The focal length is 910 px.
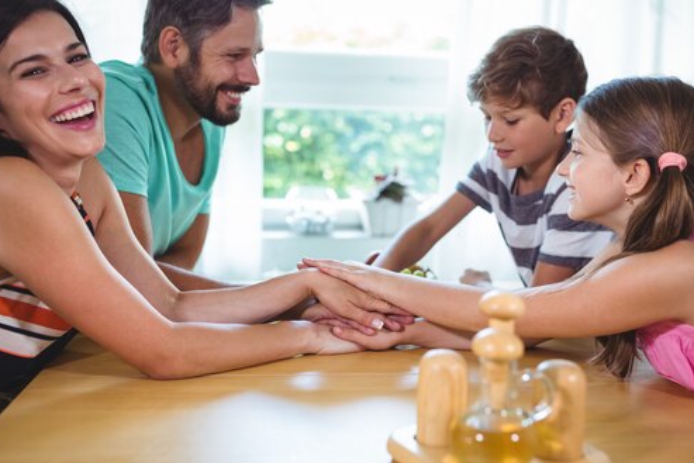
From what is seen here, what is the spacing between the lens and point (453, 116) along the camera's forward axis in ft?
9.65

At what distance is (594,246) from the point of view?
6.49 feet

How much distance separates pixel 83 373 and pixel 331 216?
6.36 ft

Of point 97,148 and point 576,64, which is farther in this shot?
point 576,64

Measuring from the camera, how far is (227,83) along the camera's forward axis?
2.21 m

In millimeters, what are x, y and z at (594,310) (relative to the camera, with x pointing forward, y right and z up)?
(1386, 378, -120)

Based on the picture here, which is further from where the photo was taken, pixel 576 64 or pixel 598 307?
pixel 576 64

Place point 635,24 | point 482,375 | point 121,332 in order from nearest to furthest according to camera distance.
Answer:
point 482,375 → point 121,332 → point 635,24

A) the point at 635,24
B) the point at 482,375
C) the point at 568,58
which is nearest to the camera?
the point at 482,375

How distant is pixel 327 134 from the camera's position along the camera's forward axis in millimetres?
3367

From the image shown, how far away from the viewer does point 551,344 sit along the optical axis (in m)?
1.61

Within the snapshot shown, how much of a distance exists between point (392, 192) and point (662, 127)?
5.53ft

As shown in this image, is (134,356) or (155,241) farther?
(155,241)

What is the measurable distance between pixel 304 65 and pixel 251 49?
0.89 metres

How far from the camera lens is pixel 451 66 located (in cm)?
294

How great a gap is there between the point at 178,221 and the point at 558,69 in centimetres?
100

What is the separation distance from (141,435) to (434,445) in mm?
358

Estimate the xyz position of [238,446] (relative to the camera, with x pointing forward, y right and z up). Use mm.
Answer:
(1077, -127, -252)

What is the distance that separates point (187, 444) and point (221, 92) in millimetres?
1273

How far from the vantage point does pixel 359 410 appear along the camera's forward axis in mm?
1216

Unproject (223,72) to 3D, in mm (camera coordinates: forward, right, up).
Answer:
(2198, -296, 381)

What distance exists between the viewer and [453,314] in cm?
154

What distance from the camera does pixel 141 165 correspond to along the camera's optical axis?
1.98 m
